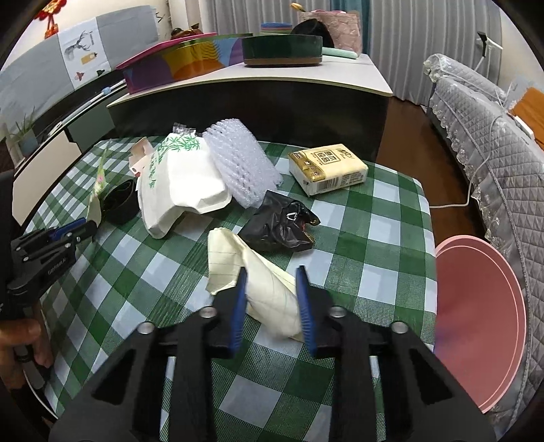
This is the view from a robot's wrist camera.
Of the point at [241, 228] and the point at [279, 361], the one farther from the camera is the point at [241, 228].
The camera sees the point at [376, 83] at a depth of 7.9 in.
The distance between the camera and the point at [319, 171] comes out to 7.7 in.
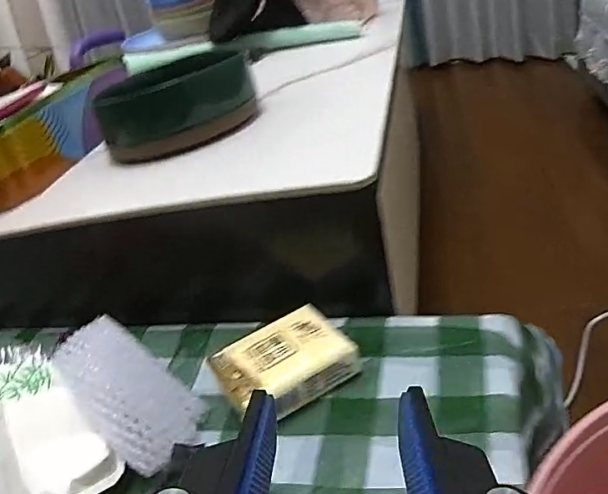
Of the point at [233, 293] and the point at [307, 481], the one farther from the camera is the point at [233, 293].
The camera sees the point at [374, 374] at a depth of 11.4 in.
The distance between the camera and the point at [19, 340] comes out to 15.8 in.
